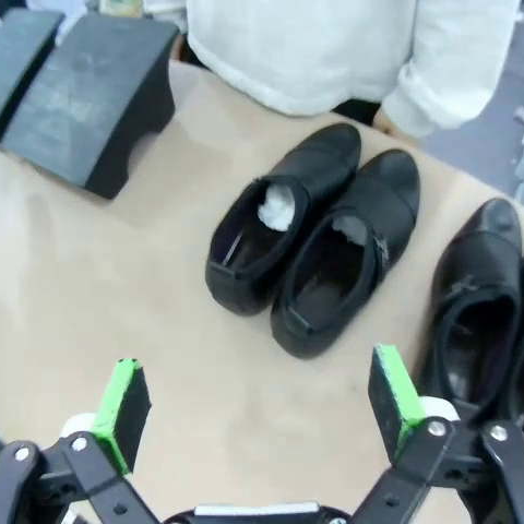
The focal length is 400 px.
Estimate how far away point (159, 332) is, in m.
0.425
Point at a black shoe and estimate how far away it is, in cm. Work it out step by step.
Location: (334, 273)
Endpoints: (316, 228), (382, 278)
Size in the image = √((382 - 316)² + (278 - 228)²) = 83 px
True size ≈ 7.7 cm
Depth = focal length × true size / size in the image = 400 × 7.7 / 83 = 37.1 cm
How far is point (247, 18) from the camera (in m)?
0.417
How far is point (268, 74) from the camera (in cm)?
47.1
